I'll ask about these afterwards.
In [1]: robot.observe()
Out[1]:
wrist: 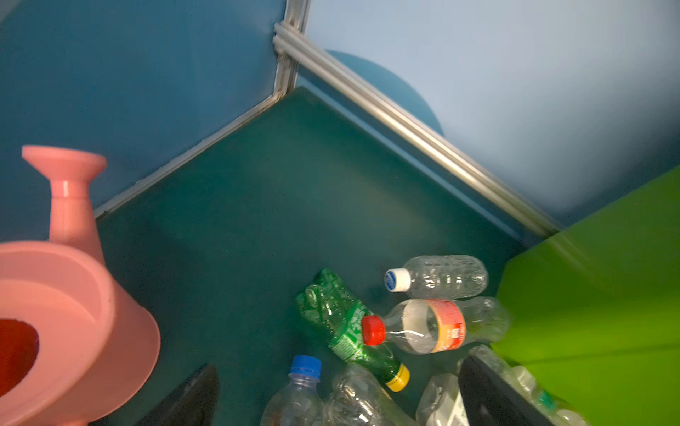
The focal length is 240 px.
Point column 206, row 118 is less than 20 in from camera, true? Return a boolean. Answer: true
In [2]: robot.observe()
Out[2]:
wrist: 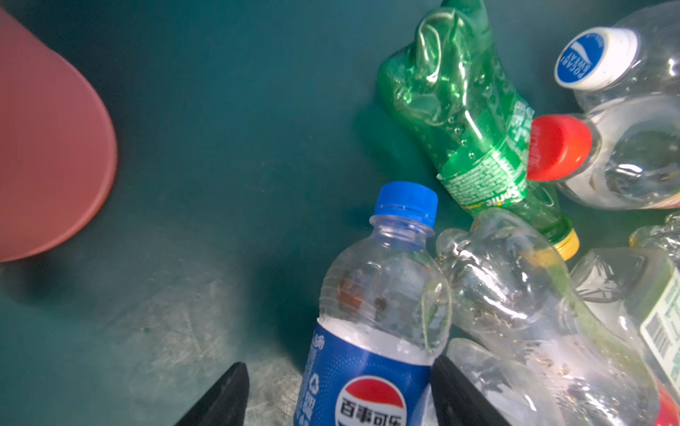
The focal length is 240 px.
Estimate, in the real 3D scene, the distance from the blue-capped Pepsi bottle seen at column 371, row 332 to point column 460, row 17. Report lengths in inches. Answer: 4.9 in
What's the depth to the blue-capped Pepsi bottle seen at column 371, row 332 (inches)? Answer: 3.3 in
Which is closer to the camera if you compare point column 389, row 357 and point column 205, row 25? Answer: point column 389, row 357
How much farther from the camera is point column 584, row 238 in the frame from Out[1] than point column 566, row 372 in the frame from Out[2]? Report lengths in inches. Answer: 9.4 in
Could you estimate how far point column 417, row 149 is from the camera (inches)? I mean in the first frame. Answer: 19.2 in
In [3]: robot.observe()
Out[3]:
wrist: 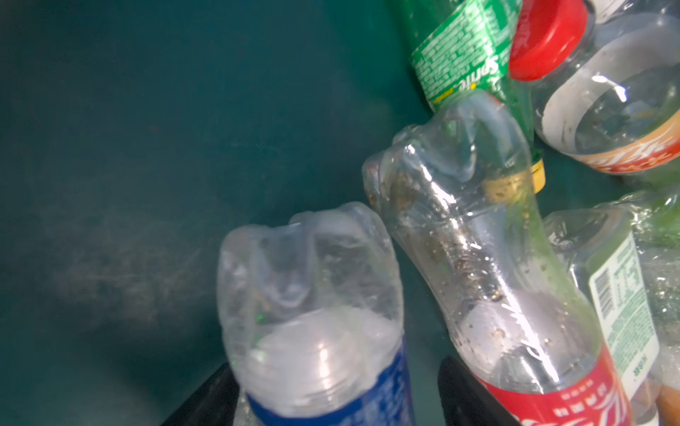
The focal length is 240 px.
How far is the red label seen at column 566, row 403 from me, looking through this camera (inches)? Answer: 4.0 in
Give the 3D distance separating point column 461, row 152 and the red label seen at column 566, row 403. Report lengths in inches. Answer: 4.3 in
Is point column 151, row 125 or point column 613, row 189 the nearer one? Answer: point column 151, row 125
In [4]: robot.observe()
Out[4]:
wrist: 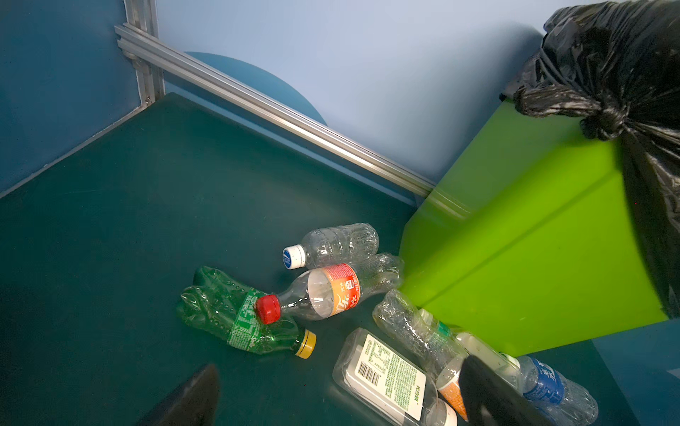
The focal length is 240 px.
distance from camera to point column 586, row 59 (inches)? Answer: 8.0 in
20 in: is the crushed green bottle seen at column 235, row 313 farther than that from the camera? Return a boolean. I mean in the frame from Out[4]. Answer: false
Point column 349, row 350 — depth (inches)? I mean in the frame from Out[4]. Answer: 11.3 in
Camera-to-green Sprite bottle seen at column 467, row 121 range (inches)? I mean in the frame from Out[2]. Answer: 4.4 in
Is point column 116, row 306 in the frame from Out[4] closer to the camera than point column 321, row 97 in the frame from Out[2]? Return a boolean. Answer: false
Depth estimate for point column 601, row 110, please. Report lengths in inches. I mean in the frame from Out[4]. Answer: 6.8 in
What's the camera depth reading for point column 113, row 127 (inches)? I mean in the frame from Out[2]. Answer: 4.5 in
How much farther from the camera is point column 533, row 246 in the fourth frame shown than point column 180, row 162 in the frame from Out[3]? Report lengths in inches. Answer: 6.1 in
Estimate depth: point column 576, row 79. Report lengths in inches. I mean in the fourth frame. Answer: 8.1 in
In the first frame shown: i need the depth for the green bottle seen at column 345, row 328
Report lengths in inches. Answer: 9.9 in
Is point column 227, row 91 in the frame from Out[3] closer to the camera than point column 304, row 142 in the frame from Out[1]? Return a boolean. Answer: true
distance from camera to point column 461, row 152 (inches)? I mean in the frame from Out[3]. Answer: 3.3 in
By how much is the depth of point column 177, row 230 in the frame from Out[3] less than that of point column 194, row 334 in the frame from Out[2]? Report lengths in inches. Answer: 0.9 in
